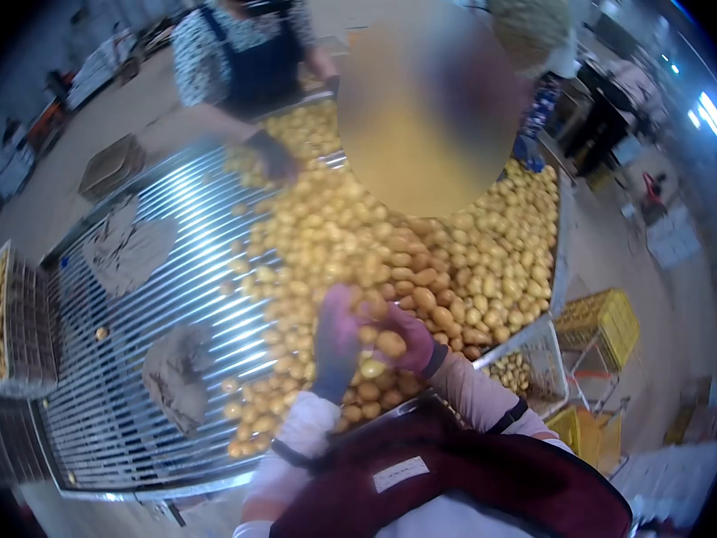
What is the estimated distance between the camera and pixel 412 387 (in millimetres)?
504

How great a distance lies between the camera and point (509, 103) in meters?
0.705

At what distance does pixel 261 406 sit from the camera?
0.514 m

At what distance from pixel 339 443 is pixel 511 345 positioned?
0.430 metres

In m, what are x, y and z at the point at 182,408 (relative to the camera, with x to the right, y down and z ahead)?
(-0.422, 0.332, 0.496)

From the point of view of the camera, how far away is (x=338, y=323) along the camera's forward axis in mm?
391

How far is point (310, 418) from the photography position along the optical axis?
36.6cm

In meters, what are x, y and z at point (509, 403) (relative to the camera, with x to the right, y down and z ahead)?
(0.242, 0.213, 0.351)

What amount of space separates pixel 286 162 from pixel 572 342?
136.9cm

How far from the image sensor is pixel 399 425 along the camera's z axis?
1.521 feet

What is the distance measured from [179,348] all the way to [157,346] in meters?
0.086

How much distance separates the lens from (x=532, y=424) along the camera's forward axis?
0.297 metres

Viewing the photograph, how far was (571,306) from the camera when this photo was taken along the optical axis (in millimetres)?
1153

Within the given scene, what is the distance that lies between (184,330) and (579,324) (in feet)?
4.950

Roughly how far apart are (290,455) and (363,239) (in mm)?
469

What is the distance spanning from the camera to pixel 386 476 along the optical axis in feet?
0.839

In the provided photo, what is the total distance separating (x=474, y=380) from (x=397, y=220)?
42.1 cm

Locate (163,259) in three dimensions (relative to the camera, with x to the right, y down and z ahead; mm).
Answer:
(-553, -30, 638)
